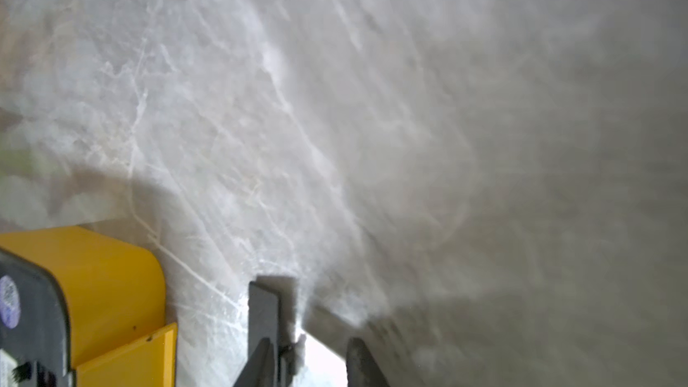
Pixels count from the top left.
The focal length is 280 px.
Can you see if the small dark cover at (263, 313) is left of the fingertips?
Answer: Yes.
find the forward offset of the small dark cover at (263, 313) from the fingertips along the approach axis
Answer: 17 mm.
